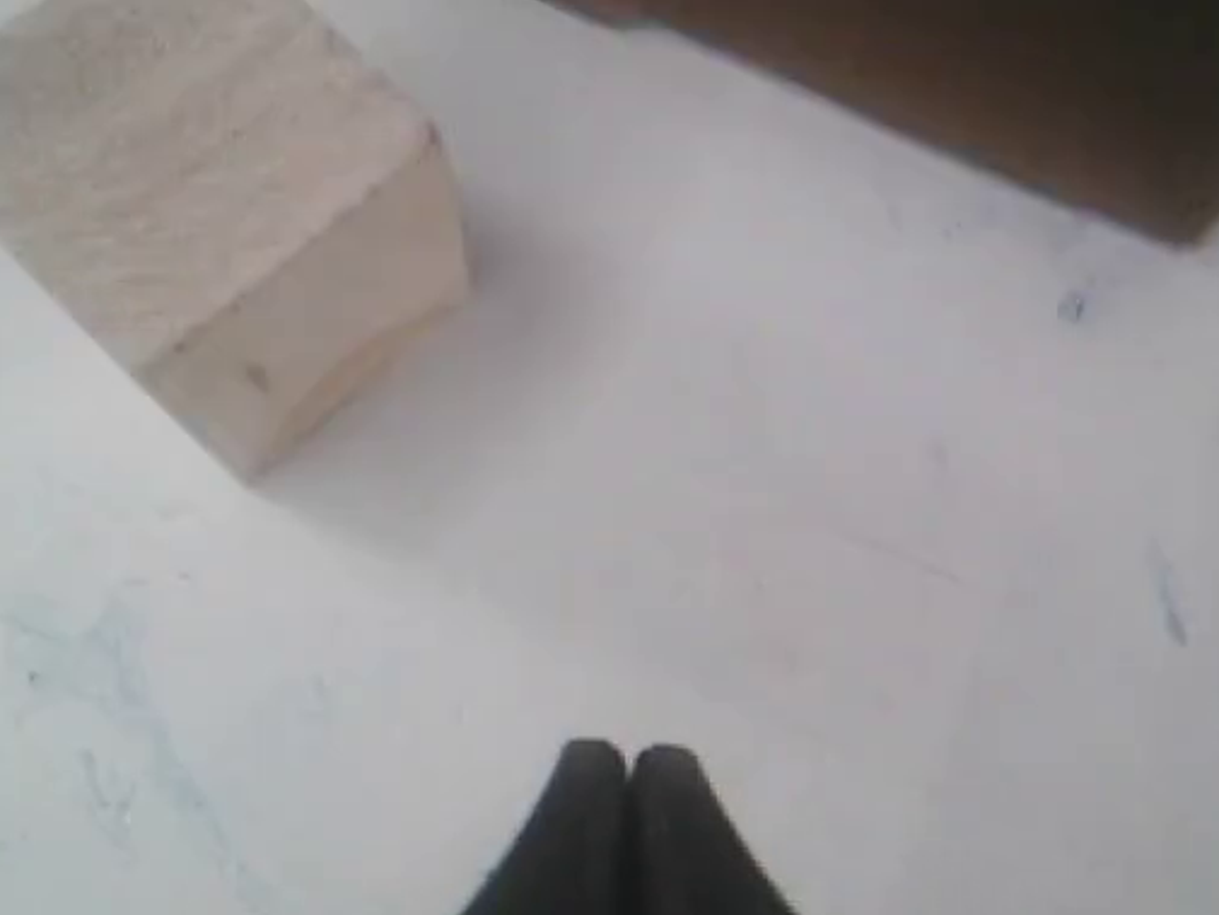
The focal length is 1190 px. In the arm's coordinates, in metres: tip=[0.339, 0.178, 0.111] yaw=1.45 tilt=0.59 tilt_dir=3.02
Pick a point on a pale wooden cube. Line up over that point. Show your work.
Pale wooden cube: pixel (194, 165)
Going straight down, the gripper lands at: (610, 820)
Error right in the image ~ -0.066 m
Error up in the image ~ 0.098 m
Image right, in the arm's axes = (cos(yaw), sin(yaw)) = (cos(1.45), sin(1.45)) = (0.121, 0.993)
Image up, in the arm's axes = (-sin(yaw), cos(yaw)) = (-0.993, 0.121)
Move = error right * image right + error up * image up = -0.066 * (0.121, 0.993) + 0.098 * (-0.993, 0.121) = (-0.105, -0.054) m
New position = tip + move = (0.339, 0.178) + (-0.105, -0.054) = (0.234, 0.124) m
Length of the move = sqrt((-0.105)**2 + (-0.054)**2) = 0.118 m
Already lined up (within 0.02 m)? 0.118 >= 0.02, so no
